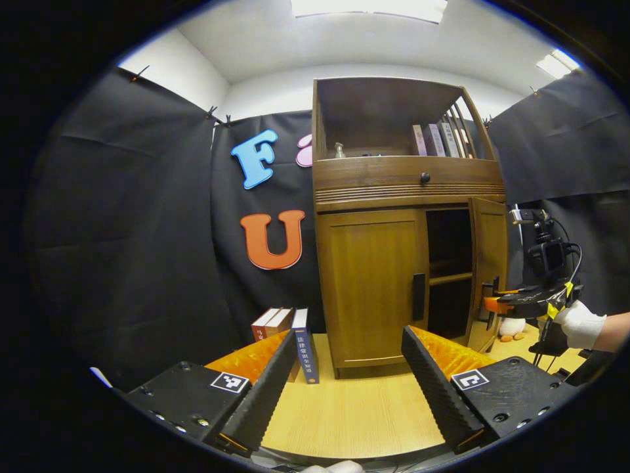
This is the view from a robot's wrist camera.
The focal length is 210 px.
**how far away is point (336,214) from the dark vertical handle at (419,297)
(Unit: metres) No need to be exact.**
About 0.30 m, straight-line.

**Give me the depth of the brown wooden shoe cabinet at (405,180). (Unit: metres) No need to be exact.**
I'd estimate 0.45 m.

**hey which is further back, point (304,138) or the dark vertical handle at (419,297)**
Point (304,138) is the farther one.

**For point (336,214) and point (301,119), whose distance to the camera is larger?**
It's point (301,119).

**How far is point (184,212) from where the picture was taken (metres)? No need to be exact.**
Its depth is about 0.79 m.

